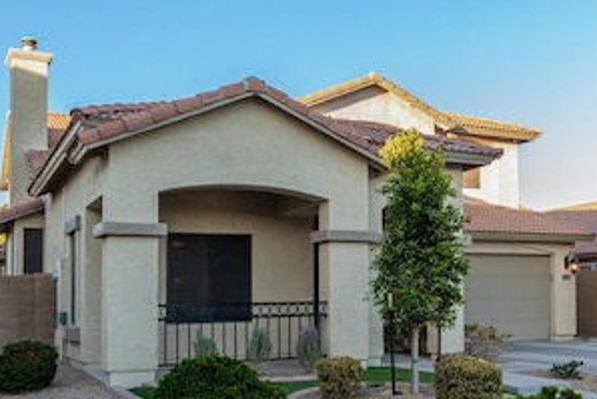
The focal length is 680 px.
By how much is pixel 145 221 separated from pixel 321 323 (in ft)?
13.8

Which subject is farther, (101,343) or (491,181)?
(491,181)

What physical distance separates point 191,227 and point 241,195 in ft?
4.14

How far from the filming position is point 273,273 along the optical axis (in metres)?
14.1

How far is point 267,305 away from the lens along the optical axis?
517 inches

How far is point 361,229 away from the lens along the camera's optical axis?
12.4 metres

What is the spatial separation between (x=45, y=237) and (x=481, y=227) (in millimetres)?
12354

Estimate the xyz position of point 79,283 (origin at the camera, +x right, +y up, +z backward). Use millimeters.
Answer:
(-4095, -1559, -12376)

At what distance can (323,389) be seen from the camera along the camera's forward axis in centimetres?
883

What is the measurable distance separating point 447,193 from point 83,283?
21.9 ft

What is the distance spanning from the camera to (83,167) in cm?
1227

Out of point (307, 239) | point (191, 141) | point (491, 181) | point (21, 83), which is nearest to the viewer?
point (191, 141)

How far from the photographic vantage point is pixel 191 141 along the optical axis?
36.6 ft

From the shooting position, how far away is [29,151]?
19.3 meters

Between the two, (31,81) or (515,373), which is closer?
(515,373)

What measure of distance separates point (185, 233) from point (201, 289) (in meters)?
1.15

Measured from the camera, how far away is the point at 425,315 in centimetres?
868

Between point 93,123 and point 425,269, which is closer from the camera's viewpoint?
point 425,269

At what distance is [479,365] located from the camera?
857cm

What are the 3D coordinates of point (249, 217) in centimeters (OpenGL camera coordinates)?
(-102, -38, -1401)

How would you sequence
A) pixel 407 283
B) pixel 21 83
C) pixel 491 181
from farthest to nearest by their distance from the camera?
pixel 491 181
pixel 21 83
pixel 407 283

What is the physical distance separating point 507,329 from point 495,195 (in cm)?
704

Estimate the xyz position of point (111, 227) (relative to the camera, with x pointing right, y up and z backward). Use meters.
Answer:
(-2.85, -0.43, -10.22)
